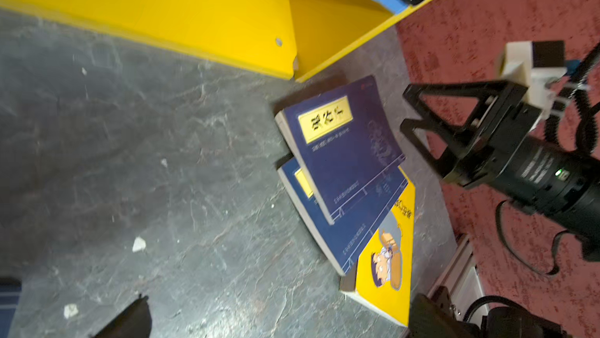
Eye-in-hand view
Prompt: If I crop the image to keep only what lies right of the gripper, will the navy book at (334, 127) still be in the crop?
a) yes b) no
Response: a

Prompt: Would a rule saying the gripper must be to the left of the yellow book at (375, 283), in the camera's view, be satisfied?
a) yes b) no
Response: a

Prompt: Should an alarm that triggers when the yellow book at (375, 283) is right of the gripper in the camera view stay silent?
a) yes b) no
Response: b

